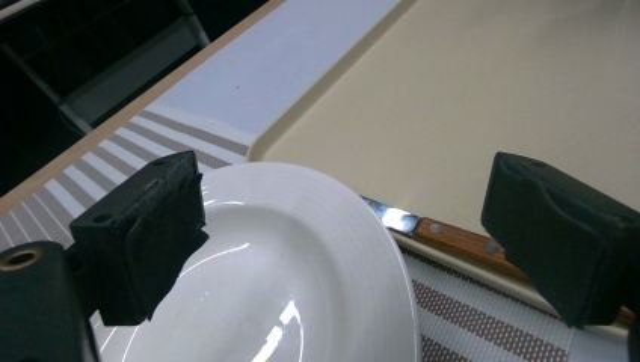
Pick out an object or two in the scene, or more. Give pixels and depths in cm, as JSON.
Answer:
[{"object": "plate", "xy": [302, 264], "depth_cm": 18.0}, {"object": "knife", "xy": [453, 233], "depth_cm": 16.7}]

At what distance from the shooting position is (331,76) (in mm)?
314

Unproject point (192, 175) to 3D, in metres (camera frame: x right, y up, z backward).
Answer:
(-0.036, 0.002, -0.091)

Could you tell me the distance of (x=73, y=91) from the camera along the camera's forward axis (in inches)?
56.51

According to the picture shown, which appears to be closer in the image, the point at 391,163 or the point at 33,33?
the point at 391,163

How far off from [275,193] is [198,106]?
227mm

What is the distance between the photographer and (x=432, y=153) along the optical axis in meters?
0.22

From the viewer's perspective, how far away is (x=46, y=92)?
1.34m

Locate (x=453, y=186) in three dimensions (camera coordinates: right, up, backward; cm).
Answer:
(8.1, -0.3, -19.9)

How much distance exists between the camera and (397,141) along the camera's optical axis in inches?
9.42

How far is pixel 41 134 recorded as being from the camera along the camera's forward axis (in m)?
1.37

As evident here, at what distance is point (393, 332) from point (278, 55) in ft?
1.19

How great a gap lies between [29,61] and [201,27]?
2.554 feet

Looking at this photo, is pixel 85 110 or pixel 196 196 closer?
pixel 196 196

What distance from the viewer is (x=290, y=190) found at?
0.20 m

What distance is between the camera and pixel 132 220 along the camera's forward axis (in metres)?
0.07

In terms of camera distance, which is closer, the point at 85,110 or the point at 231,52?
the point at 231,52

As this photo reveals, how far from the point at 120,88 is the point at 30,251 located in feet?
6.02
